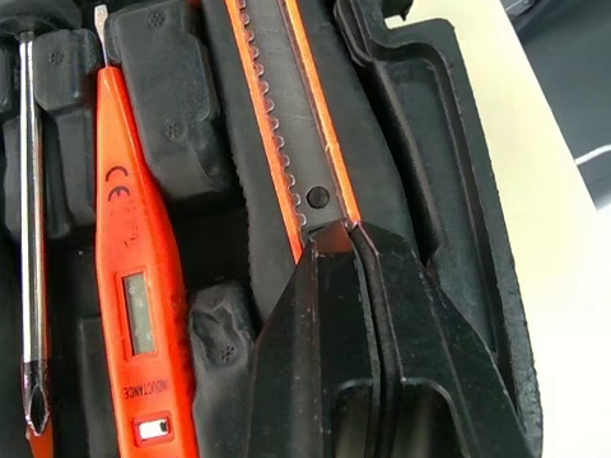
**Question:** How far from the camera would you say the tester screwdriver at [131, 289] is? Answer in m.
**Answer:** approx. 0.106 metres

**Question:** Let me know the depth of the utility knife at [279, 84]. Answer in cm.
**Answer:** approx. 11.1 centimetres

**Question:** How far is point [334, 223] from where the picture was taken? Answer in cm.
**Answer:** approx. 10.2 centimetres

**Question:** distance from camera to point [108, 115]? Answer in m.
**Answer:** approx. 0.115 metres

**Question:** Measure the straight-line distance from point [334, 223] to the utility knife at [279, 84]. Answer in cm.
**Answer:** approx. 3.4 centimetres

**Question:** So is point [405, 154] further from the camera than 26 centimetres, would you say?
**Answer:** no

